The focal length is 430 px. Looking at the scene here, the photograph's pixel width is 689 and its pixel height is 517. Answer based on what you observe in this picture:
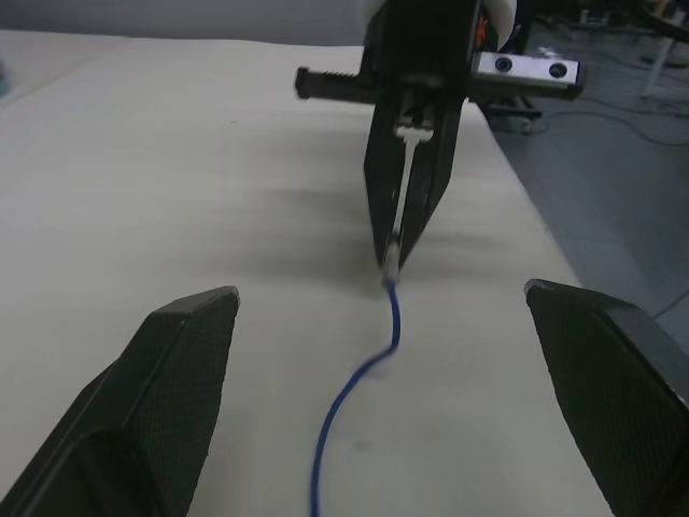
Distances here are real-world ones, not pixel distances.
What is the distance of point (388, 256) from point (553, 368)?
8.9cm

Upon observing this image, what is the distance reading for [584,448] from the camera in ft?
0.252

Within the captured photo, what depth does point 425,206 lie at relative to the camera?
162 millimetres

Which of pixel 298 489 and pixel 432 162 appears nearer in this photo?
pixel 298 489

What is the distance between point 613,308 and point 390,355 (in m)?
0.097

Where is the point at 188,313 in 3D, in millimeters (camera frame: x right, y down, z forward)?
(-27, 10, 74)

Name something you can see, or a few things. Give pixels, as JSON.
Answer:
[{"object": "lace", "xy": [351, 382]}]

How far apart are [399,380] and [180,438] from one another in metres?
0.098

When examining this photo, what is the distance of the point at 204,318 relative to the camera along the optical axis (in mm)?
79

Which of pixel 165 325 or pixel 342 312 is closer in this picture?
pixel 165 325

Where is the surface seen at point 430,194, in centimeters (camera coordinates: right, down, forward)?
(3.3, -2.4, 16.2)

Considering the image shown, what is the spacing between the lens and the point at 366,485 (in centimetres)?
12.5

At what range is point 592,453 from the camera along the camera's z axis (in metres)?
0.074

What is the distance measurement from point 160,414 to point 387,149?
13.2 cm

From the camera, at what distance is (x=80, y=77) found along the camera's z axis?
0.422 metres

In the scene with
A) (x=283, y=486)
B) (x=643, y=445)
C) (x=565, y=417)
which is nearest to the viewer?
(x=643, y=445)

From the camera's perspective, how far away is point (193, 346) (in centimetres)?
7.4

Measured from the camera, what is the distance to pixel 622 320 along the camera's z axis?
0.230 ft
